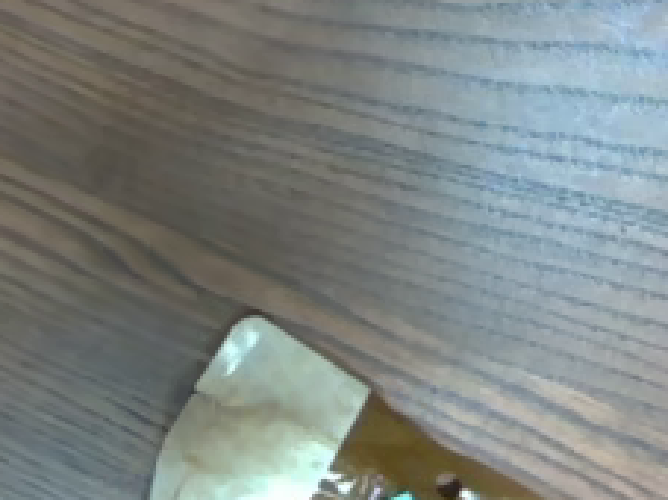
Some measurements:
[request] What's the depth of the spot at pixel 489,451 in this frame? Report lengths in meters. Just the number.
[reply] 0.288
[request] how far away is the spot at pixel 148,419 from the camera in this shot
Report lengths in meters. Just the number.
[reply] 0.286
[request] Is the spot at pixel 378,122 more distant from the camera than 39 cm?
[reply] no
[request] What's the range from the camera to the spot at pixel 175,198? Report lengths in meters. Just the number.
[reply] 0.275
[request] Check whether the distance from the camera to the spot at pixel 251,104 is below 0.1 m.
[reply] no
